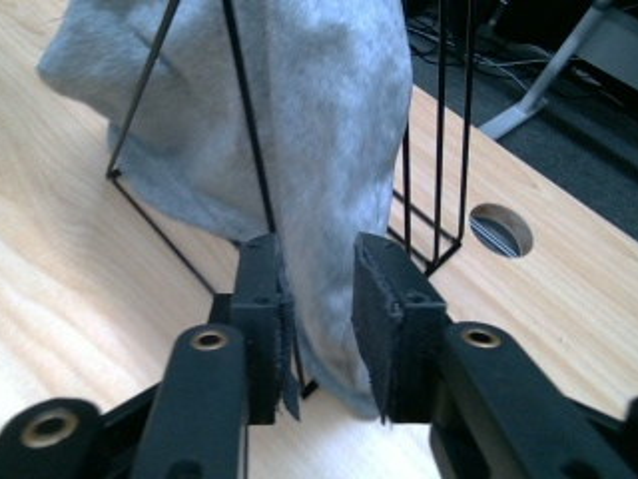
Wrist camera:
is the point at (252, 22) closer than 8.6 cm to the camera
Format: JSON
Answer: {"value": false}
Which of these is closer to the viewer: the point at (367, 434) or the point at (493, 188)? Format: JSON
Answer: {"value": "point at (367, 434)"}
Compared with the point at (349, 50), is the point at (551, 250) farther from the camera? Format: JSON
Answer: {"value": true}
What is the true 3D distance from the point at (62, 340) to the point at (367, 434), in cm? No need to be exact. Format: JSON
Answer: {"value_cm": 17}
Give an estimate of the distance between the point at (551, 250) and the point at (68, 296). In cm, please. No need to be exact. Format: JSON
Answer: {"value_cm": 33}
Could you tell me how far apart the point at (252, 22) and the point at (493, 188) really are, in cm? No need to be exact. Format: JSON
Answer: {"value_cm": 25}
